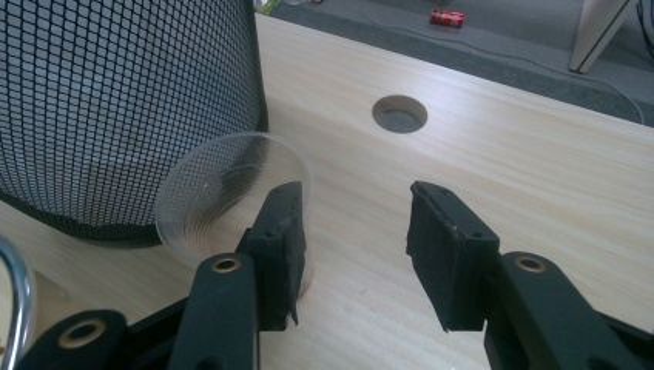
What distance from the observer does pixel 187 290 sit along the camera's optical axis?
0.216 m

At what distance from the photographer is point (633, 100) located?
3.981 feet

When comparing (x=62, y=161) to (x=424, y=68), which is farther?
(x=424, y=68)

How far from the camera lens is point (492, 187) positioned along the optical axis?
0.838ft

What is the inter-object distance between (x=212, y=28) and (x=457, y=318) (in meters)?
0.164

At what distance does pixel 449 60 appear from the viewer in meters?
1.358

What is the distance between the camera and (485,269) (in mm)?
73

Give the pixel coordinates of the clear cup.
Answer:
[233,205]

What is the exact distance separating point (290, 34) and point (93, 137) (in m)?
0.275

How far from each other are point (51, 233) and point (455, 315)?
0.919ft

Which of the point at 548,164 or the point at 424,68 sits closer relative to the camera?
the point at 548,164

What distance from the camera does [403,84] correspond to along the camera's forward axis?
32.4cm

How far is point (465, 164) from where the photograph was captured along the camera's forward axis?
26.8cm

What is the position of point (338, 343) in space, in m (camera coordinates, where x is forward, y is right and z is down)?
(0.197, 0.007, 0.093)

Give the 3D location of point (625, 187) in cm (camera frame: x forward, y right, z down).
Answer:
(25.4, 22.8, 0.2)

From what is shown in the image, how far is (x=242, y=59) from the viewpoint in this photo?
19.8cm

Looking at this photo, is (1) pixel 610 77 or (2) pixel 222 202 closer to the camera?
(2) pixel 222 202

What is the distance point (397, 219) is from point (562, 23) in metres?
1.769
